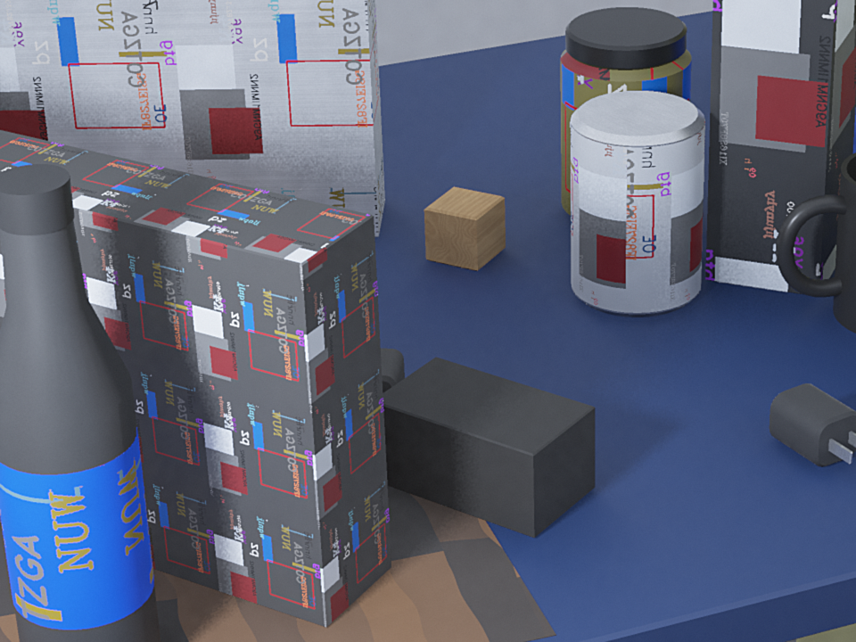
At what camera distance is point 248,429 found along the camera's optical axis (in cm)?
94.6

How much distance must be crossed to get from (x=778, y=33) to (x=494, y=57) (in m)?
0.44

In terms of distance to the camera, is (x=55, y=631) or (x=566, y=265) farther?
(x=566, y=265)

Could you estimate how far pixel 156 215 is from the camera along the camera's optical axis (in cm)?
93.7

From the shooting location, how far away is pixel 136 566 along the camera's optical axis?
3.000ft

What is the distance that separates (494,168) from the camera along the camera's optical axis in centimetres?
142.1

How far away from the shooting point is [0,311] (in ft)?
3.28

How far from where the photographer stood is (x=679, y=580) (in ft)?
3.27

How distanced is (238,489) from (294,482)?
0.110ft

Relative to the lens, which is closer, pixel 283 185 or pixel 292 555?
pixel 292 555

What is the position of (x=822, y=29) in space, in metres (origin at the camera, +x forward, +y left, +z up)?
(1.171, -0.211, 0.156)

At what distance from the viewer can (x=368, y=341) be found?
37.39 inches

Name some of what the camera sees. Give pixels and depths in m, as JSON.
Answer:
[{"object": "plug", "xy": [814, 424], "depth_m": 1.069}, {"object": "mug", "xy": [845, 247], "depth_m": 1.190}]

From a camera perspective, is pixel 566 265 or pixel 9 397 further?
pixel 566 265

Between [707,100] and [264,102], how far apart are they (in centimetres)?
36.2

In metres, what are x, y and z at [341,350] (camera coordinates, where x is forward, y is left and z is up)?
(0.931, 0.037, -0.013)

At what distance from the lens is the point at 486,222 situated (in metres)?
1.28

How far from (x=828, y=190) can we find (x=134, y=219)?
454 millimetres
